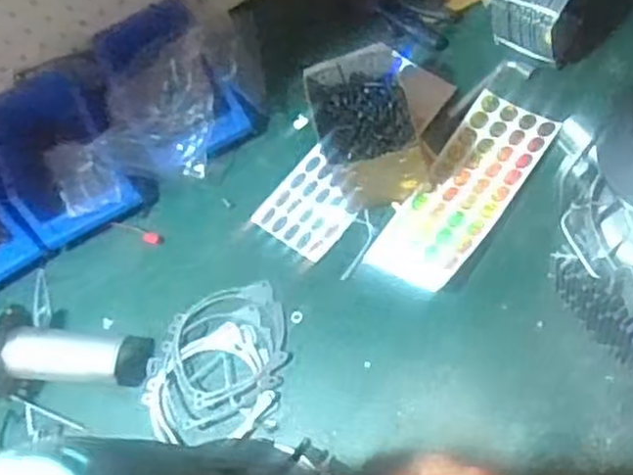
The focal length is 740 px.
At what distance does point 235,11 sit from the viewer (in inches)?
39.54

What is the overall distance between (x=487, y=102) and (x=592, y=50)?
0.472 ft

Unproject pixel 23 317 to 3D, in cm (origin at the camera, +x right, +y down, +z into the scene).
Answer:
(-31.5, 9.0, 89.2)

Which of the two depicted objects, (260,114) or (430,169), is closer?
(430,169)

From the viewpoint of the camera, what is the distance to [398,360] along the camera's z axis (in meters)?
0.741

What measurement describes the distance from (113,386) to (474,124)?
475 millimetres

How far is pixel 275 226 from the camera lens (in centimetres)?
84.5

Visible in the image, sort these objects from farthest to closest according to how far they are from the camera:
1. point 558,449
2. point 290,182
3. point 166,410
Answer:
point 290,182, point 166,410, point 558,449

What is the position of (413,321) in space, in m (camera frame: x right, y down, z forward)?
(0.100, 0.086, 0.748)

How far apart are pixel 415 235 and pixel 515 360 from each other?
0.172 m

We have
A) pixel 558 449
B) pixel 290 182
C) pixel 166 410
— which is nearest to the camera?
pixel 558 449

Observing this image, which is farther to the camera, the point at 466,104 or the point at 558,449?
the point at 466,104

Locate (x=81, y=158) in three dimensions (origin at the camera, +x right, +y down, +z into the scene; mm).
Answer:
(-246, -85, 863)

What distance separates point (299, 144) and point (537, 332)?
359 millimetres

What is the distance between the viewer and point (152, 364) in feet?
2.648

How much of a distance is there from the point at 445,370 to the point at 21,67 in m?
0.598

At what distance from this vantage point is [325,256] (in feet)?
2.667

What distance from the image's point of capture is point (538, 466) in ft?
2.181

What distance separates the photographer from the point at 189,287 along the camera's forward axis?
2.772 ft

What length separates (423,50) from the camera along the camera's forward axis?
34.50 inches

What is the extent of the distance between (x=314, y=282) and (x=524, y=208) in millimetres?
239

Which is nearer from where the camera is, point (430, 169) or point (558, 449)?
point (558, 449)

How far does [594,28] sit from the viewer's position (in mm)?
829
